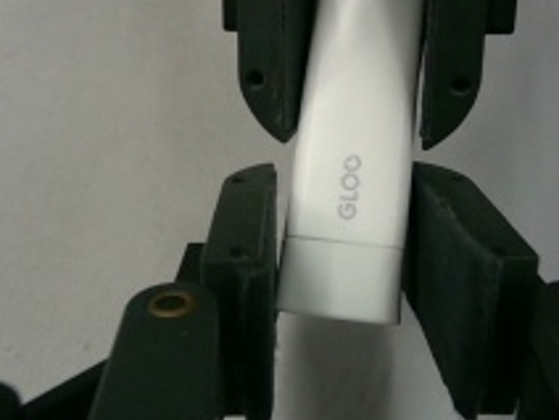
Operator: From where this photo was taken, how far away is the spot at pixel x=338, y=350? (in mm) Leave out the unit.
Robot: 124
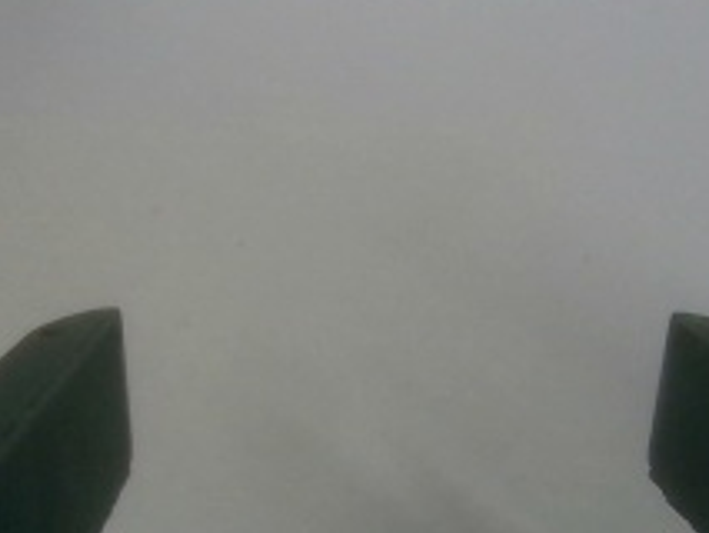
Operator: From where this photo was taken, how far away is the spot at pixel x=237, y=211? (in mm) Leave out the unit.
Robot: 194
